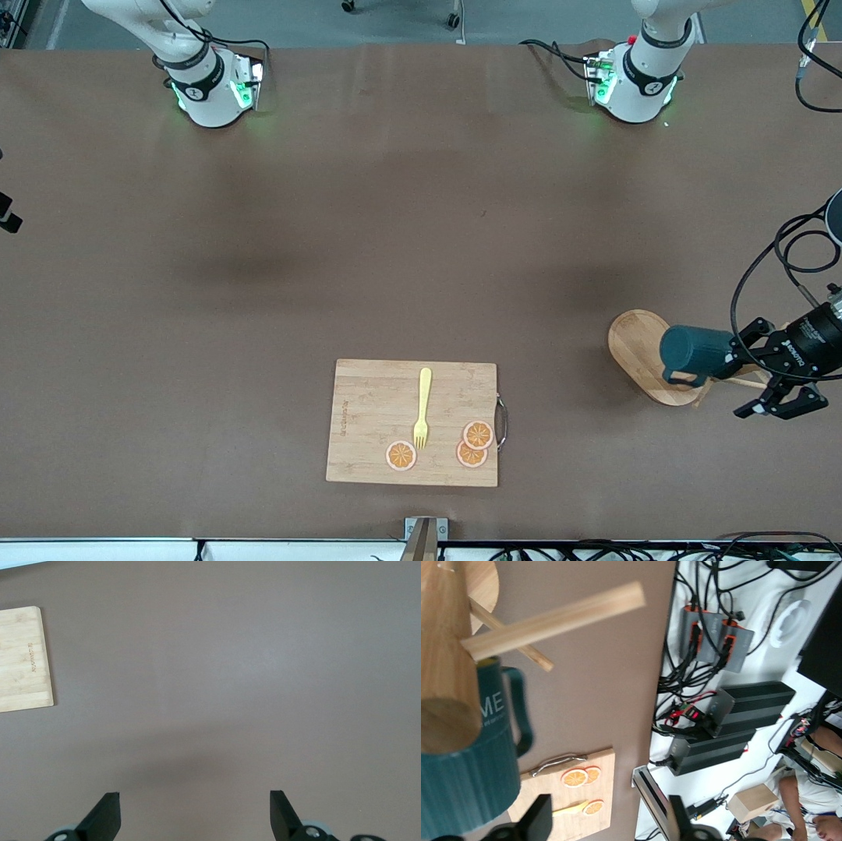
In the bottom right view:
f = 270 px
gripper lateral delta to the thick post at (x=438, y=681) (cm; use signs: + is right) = -5
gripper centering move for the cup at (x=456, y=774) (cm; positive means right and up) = [-8, +3]
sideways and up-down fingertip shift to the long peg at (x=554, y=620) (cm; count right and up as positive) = [-2, +10]
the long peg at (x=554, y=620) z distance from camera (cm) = 11
